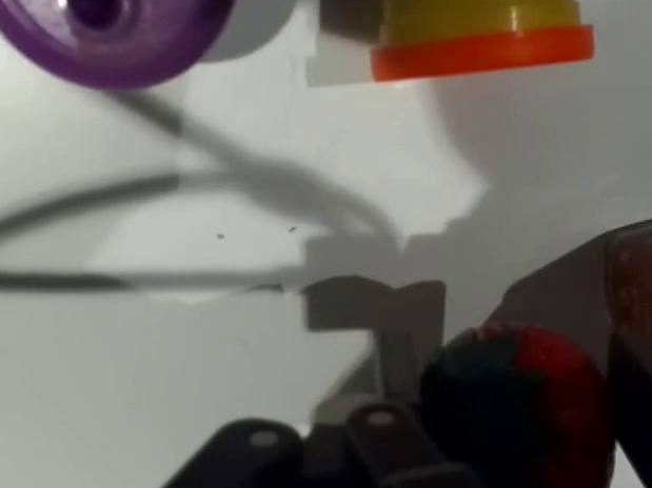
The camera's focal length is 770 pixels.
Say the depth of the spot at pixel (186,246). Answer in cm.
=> 21.4
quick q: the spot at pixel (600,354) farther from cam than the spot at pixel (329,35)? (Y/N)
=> Y
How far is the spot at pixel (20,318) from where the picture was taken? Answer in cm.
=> 21.5
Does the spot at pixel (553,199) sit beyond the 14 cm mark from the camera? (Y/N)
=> Y
